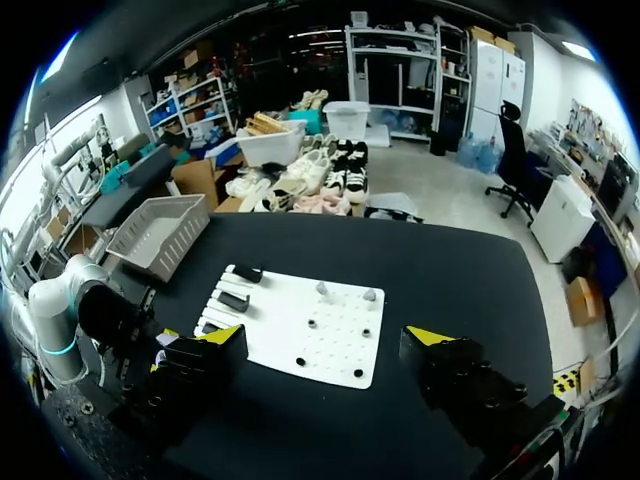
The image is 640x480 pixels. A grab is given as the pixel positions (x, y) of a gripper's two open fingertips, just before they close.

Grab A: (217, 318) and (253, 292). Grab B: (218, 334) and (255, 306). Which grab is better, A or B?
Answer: A

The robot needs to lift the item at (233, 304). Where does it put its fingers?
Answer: [[233, 316], [243, 295]]

